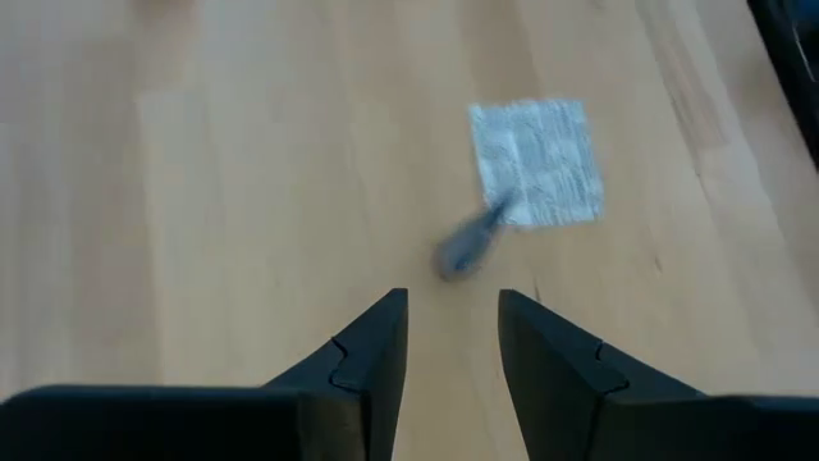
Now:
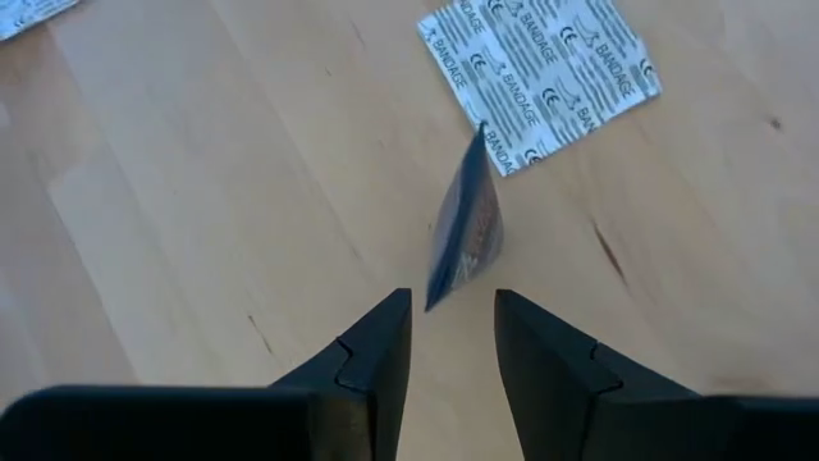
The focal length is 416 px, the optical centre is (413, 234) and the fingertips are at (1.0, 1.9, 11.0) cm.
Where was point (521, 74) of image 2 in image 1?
[523, 170]
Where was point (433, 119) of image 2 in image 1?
[457, 175]
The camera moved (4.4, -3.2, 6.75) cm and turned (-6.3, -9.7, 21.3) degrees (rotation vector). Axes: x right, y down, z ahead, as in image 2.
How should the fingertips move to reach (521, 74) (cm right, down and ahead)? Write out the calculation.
Same point in image 1: (523, 170)
Lens distortion: small
Without the rotation = (523, 170) rotated by (6.3, 9.7, -21.3) degrees = (562, 65)
Parallax in x = 562 − 521 = 41 px
Pixels from centre = 562 − 413 = 149 px
Depth = (focal length × move right − pixels from centre × move ahead) / parallax = (416 × 4.4 − 149 × 6.75) / 41 = (1830.4 − 1005.75) / 41 = 824.65 / 41 = 20.1 cm
Right of the camera = (x − centre x) × depth / focal length = (521 − 413) × 20.1 / 416 = 5.2 cm
Down from the camera = (y − centre y) × depth / focal length = (74 − 234) × 20.1 / 416 = -7.7 cm
Offset = (right, down, depth) − fingertips = (5.2, -7.7, 20.1) − (1.0, 1.9, 11.0) = (4.2, -9.6, 9.1) cm
Would the fingertips close on that exact spot? no
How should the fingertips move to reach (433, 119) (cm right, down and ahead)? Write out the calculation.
Same point in image 1: (457, 175)
Lens distortion: small
Without the rotation = (457, 175) rotated by (6.3, 9.7, -21.3) degrees = (496, 100)
Parallax in x = 496 − 433 = 63 px
Pixels from centre = 496 − 413 = 83 px
Depth = (focal length × move right − pixels from centre × move ahead) / parallax = (416 × 4.4 − 83 × 6.75) / 63 = (1830.4 − 560.25) / 63 = 1270.15 / 63 = 20.2 cm
Right of the camera = (x − centre x) × depth / focal length = (433 − 413) × 20.2 / 416 = 1.0 cm
Down from the camera = (y − centre y) × depth / focal length = (119 − 234) × 20.2 / 416 = -5.6 cm
Offset = (right, down, depth) − fingertips = (1.0, -5.6, 20.2) − (1.0, 1.9, 11.0) = (0.0, -7.5, 9.2) cm
Would the fingertips close on that exact spot? no
